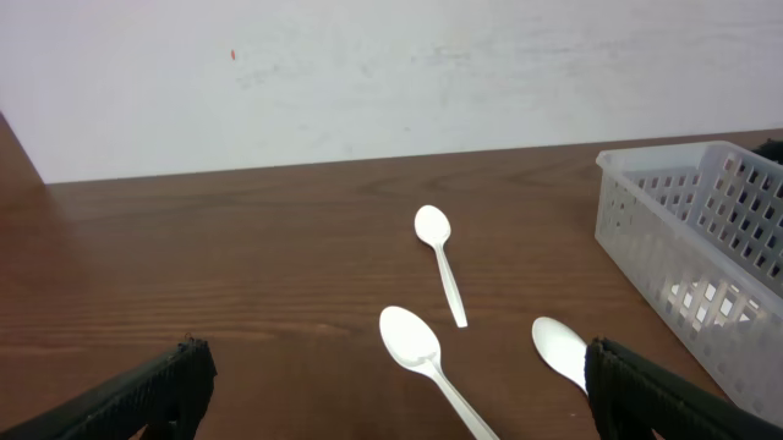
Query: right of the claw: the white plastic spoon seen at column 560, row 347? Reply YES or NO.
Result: YES
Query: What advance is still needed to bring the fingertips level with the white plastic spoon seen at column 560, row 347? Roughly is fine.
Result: 15 centimeters
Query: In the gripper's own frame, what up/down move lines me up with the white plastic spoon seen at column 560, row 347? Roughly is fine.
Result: 14 centimeters down
